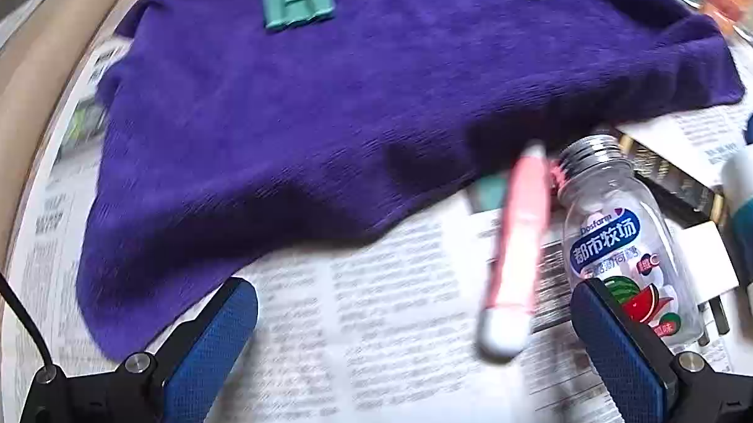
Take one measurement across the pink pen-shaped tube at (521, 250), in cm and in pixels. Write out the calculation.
Real span ≈ 1.4 cm
Opposite edges: (499, 246), (540, 255)
Span in the image = √((540 − 499)² + (255 − 246)²) = 42 px
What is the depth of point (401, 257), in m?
0.136
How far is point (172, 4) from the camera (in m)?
0.199
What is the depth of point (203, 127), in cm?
16.7
